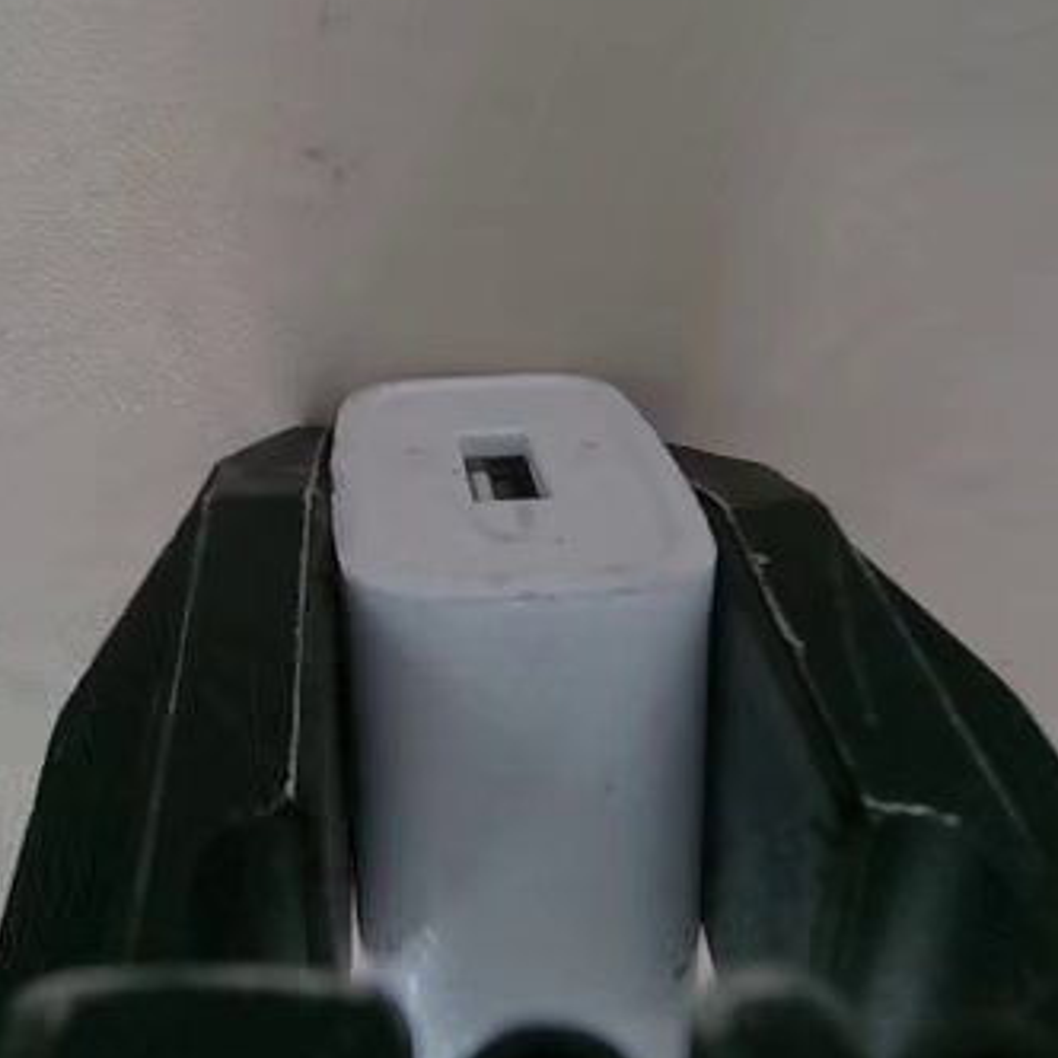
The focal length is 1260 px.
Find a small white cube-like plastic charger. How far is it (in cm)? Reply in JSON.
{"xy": [521, 648], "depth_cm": 7.2}
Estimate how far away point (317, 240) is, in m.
0.092
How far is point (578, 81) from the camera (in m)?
0.087
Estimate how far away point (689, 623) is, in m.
0.074
